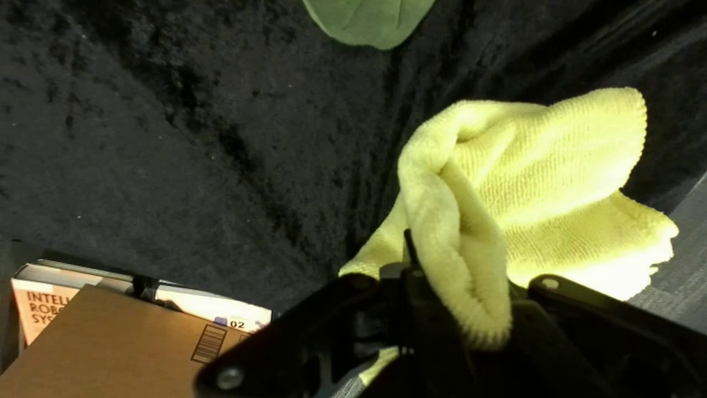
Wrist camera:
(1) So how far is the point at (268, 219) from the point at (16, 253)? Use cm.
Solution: It's about 74.6 cm.
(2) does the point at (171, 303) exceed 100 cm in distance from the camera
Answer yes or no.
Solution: no
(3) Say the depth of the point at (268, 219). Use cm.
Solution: The point at (268, 219) sits about 22.2 cm away.
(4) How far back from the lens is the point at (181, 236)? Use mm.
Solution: 229 mm.
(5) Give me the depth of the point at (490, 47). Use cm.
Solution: Maybe 17.6 cm.
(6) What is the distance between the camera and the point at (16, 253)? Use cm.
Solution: I'd say 71.7 cm.
